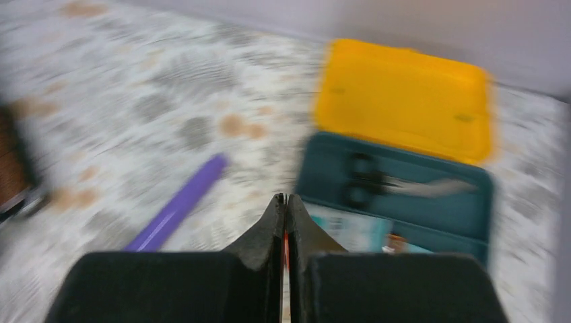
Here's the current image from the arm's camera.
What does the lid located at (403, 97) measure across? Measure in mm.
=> 214 mm
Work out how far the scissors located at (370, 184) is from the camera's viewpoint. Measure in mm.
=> 333 mm
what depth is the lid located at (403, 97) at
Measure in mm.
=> 403 mm
